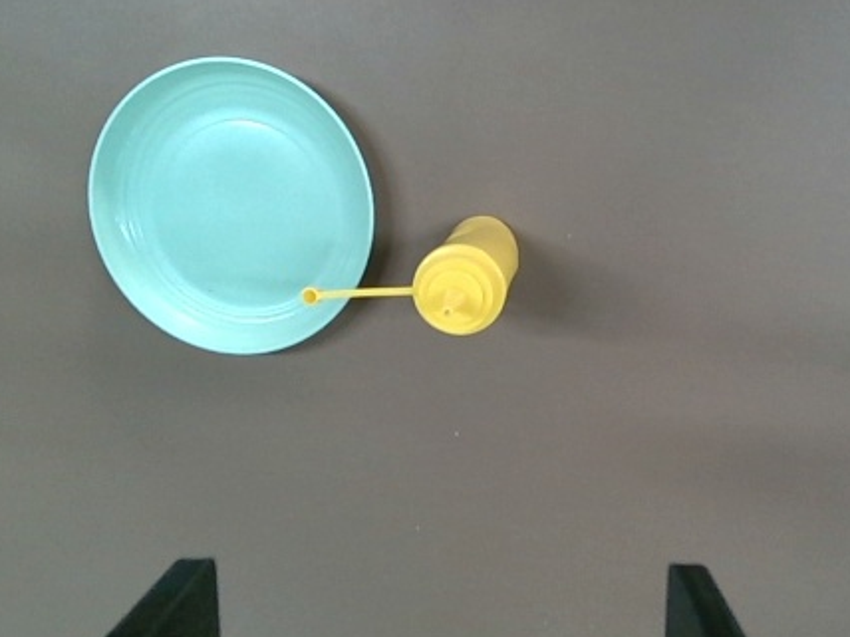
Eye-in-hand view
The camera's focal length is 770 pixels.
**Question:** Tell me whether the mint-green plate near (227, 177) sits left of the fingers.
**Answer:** yep

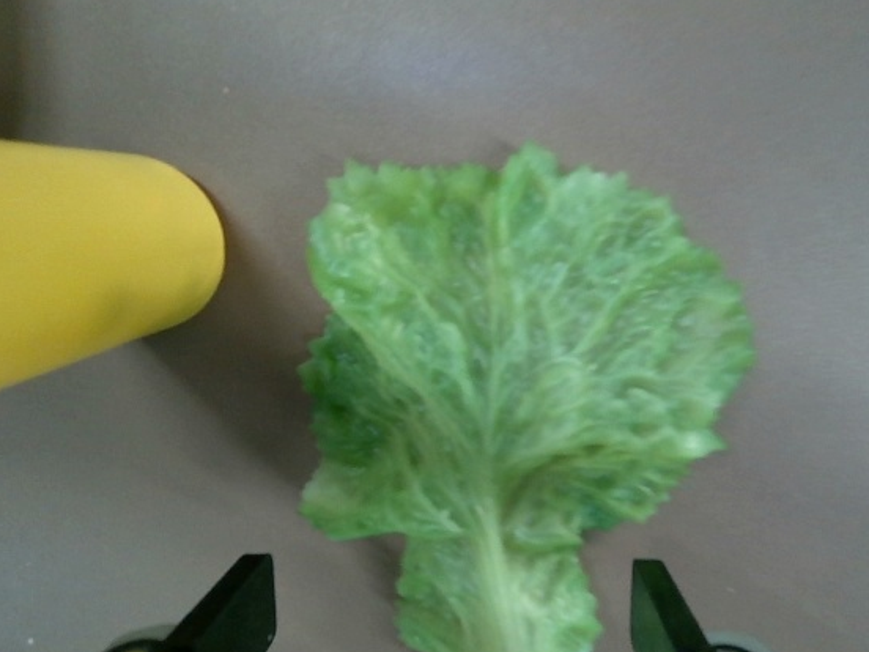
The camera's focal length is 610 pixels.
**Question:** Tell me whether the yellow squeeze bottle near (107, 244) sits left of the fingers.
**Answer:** yep

